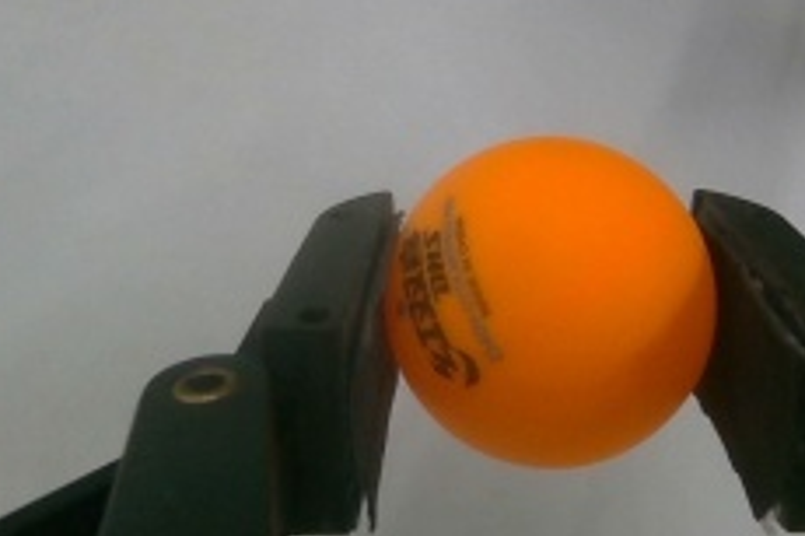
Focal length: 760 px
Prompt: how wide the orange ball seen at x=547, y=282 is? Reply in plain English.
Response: From the image, the width of the orange ball seen at x=547, y=282 is estimated at 3.5 cm.

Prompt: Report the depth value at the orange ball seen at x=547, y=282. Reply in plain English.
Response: The orange ball seen at x=547, y=282 lies at roughly 7.0 cm from the camera.

